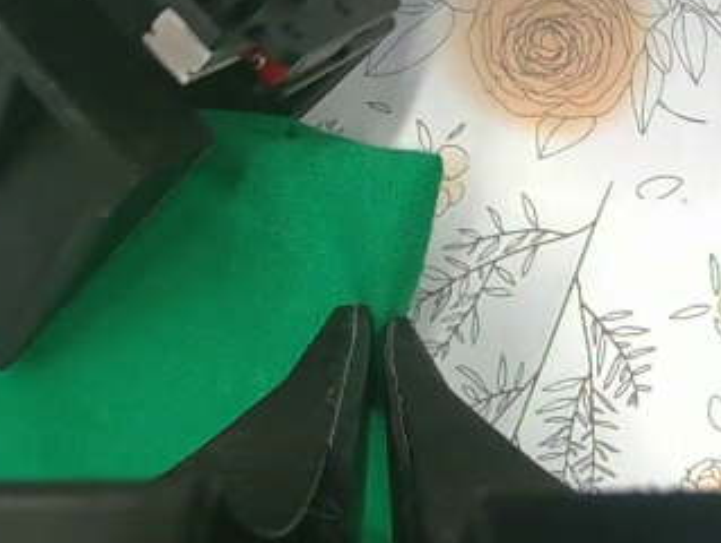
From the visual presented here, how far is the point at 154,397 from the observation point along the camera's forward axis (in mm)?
171

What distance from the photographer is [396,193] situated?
14.2cm

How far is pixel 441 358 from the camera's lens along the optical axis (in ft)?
0.700

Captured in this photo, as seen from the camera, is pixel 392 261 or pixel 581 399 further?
pixel 581 399

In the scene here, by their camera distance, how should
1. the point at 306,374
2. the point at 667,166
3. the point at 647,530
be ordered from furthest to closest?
the point at 667,166 > the point at 306,374 > the point at 647,530

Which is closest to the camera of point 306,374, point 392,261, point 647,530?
point 647,530

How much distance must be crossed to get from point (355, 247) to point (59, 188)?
0.161 ft

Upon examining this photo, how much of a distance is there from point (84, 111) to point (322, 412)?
0.052 m

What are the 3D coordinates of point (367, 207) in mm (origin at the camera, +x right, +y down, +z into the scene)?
(1, -11, 145)

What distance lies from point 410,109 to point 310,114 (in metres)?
0.024

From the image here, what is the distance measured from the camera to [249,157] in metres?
0.152

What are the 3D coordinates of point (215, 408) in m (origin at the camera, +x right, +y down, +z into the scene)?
(-0.027, 0.025, 0.167)

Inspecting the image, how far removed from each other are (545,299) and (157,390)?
9.3 cm

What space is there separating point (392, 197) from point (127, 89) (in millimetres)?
44

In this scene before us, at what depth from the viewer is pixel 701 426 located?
20.9cm

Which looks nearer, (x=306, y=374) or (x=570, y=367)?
(x=306, y=374)

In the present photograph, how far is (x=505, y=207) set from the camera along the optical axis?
211 millimetres

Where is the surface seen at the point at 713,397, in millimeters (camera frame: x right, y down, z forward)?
(83, 29, 208)

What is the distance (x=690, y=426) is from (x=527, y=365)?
0.134 feet

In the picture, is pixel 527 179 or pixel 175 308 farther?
pixel 527 179

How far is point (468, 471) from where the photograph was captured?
83mm

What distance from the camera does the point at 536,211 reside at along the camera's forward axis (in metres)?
0.210

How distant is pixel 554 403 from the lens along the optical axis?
21.1 centimetres
